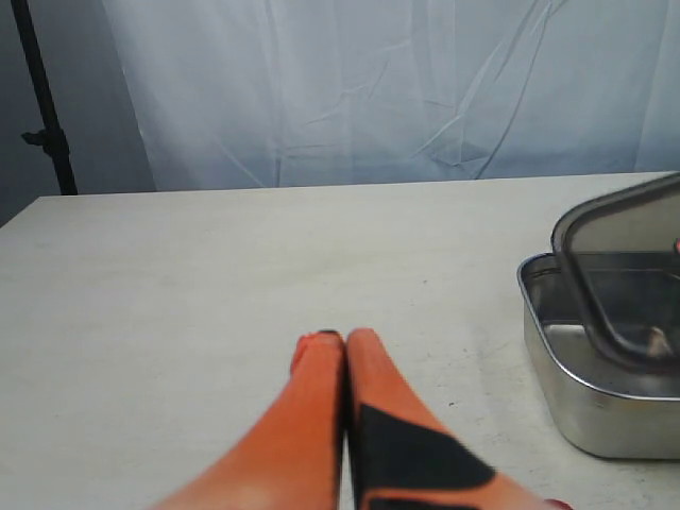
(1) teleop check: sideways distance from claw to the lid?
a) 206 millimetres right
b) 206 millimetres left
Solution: a) 206 millimetres right
